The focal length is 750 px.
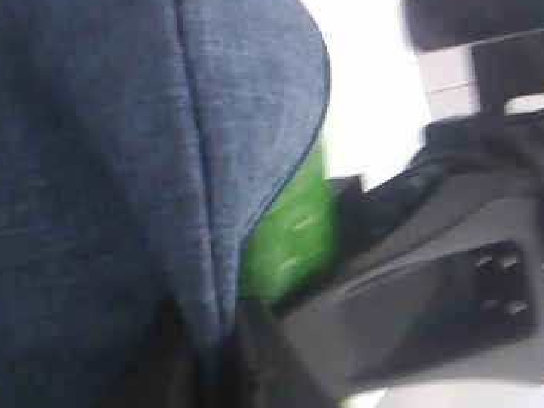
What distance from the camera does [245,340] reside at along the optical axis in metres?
0.102

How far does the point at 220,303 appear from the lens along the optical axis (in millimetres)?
101

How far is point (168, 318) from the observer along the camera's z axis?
0.106m

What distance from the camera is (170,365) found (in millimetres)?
94

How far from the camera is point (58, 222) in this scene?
0.348 ft

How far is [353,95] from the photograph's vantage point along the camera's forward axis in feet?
2.220

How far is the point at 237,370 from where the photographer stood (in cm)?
9.6

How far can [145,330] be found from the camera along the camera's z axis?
108 mm
